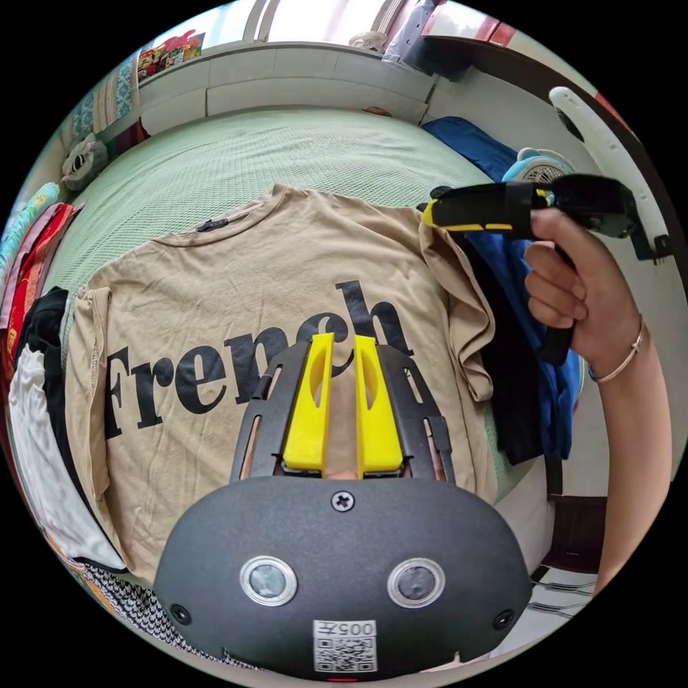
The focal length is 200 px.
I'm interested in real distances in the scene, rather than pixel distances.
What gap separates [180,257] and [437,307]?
36.4cm

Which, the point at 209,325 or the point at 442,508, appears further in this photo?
the point at 209,325

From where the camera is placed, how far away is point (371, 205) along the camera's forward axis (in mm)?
298

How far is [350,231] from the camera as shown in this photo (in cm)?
26.5

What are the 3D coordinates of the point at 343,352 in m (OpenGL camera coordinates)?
(-0.003, -0.003, -0.223)

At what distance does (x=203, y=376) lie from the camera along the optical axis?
0.603ft

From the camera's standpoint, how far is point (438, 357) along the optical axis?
0.783 feet

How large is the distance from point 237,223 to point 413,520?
0.357 meters

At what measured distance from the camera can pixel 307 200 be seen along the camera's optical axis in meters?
0.272

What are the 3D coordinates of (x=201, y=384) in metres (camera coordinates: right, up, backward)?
(-0.158, -0.038, -0.181)

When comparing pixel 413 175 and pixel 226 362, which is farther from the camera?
pixel 413 175

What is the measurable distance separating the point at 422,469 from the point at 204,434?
0.214 m

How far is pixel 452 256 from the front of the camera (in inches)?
8.49

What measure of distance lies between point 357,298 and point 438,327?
0.372 ft

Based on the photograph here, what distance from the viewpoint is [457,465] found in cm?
20.2

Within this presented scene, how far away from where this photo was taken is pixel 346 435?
0.203 m

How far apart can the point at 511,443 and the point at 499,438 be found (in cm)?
2.4

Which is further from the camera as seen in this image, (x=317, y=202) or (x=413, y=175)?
(x=413, y=175)

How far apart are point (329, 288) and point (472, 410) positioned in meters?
0.240

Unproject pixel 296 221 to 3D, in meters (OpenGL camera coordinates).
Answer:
(-0.075, 0.192, -0.259)

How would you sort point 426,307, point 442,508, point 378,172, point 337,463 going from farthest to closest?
point 378,172, point 426,307, point 337,463, point 442,508

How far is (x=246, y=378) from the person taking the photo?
0.195m

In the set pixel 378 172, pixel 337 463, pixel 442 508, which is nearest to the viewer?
pixel 442 508
